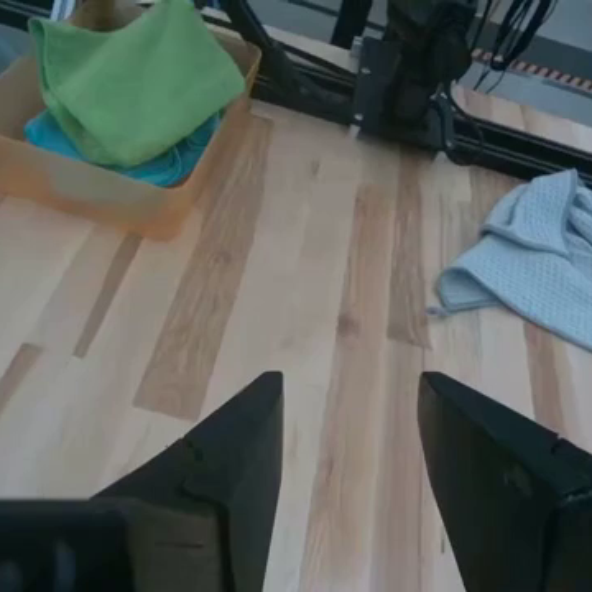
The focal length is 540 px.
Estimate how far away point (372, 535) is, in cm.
35.0
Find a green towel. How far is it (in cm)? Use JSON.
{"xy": [137, 81], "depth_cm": 44.1}
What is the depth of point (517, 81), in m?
2.69
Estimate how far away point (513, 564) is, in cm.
6.8
